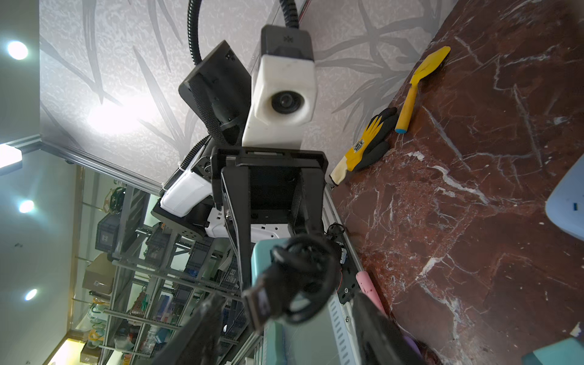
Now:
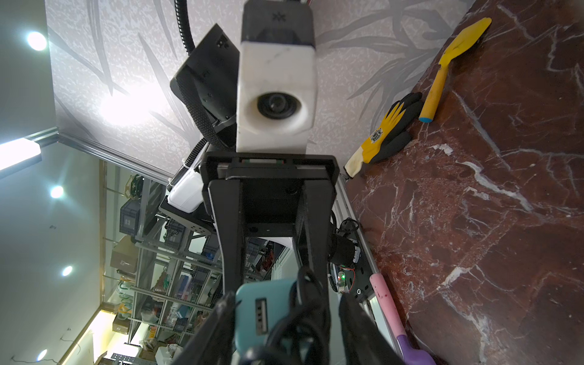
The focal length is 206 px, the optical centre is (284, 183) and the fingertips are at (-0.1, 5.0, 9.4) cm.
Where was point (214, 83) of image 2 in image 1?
[221, 89]
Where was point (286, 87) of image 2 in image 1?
[295, 87]
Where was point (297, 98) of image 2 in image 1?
[302, 96]
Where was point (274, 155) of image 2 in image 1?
[274, 149]
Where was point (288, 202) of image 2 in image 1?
[286, 189]
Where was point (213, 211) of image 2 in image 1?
[226, 191]
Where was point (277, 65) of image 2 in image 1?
[289, 72]
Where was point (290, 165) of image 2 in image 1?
[289, 157]
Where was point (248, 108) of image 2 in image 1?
[266, 103]
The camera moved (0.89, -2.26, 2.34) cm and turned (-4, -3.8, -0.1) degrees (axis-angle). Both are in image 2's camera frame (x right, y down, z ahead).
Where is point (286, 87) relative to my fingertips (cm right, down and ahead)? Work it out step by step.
In image 1: (295, 87)
Lens distortion: small, but non-square pixels can throw off triangulation
Depth: about 8.1 cm
Right of the camera: about 0.1 cm
Down from the camera: about -3.6 cm
Offset = (right, down, depth) - fingertips = (0.1, -3.6, 8.1) - (-0.1, 5.0, 9.4) = (0.2, -8.6, -1.3) cm
Would closing now pinch that exact spot? no
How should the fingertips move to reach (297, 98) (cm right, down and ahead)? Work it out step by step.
In image 1: (302, 96)
Lens distortion: small, but non-square pixels can throw off triangulation
Depth: about 8.6 cm
Right of the camera: about 0.5 cm
Down from the camera: about -3.4 cm
Offset = (right, down, depth) - fingertips = (0.5, -3.4, 8.6) - (-0.1, 5.0, 9.4) = (0.6, -8.4, -0.8) cm
Would closing now pinch that exact spot? no
